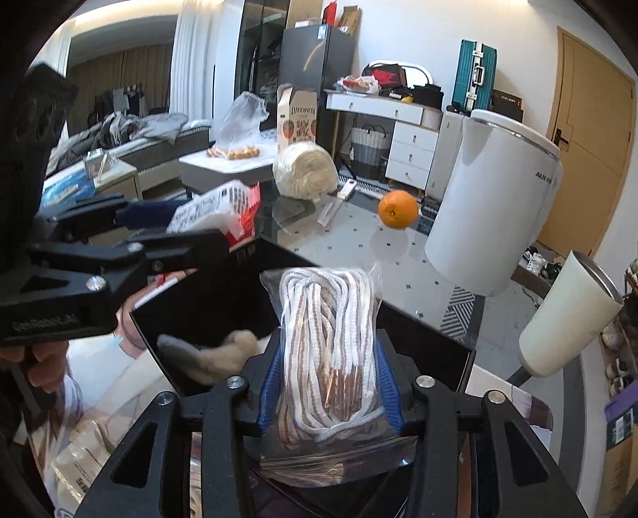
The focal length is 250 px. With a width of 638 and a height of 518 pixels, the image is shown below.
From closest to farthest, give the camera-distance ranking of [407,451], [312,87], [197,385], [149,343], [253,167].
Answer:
[407,451], [149,343], [197,385], [253,167], [312,87]

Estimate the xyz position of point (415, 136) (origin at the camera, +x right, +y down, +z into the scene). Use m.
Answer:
(0.629, -1.039, 1.527)

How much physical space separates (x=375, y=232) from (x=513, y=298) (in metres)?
0.241

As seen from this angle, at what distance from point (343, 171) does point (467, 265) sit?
2.093 m

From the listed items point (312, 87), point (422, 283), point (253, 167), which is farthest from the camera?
point (312, 87)

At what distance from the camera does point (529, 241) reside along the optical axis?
0.797 feet

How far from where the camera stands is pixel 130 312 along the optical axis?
11.0 centimetres

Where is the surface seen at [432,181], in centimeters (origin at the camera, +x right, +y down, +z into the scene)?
(76.4, -71.7, 163.4)

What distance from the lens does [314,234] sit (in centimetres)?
34.3

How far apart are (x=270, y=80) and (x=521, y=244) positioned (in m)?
2.816

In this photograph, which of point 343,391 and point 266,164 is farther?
point 266,164

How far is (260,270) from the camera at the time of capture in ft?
0.641

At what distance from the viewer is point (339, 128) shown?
2.059 m

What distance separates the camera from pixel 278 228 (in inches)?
13.57

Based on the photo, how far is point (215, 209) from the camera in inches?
4.26

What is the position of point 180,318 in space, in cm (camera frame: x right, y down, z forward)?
(-10.5, 2.9, 14.5)

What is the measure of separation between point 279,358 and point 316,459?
49mm

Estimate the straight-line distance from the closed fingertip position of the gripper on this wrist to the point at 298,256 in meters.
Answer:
0.069

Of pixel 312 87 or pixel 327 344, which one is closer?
pixel 327 344

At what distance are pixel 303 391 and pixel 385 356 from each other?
0.037 m

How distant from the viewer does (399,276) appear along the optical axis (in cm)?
29.3

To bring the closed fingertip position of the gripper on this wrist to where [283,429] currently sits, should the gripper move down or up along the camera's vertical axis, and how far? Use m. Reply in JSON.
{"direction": "down", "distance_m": 0.027}

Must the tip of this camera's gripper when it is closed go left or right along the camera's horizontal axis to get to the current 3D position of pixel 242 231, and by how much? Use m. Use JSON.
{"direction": "left", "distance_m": 0.042}

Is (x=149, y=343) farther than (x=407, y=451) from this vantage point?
Yes

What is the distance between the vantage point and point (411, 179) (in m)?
1.742

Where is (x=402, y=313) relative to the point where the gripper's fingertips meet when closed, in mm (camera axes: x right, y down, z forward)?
(41, -14, 10)

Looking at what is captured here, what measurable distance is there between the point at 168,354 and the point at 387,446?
5.28 inches
